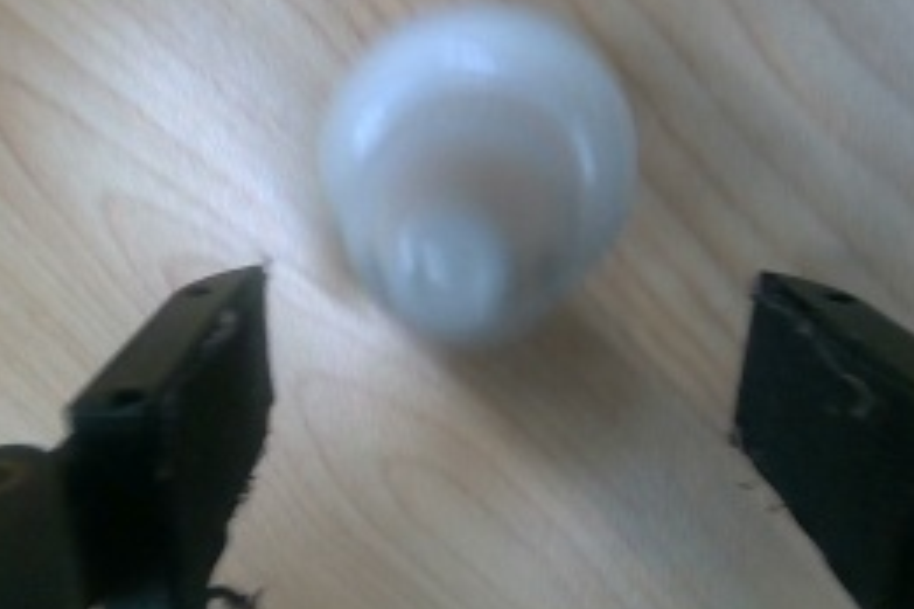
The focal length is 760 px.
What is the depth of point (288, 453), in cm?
13.9
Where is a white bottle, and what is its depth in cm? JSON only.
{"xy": [478, 134], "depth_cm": 10.9}
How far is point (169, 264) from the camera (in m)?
0.13
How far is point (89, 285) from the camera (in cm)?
13.3
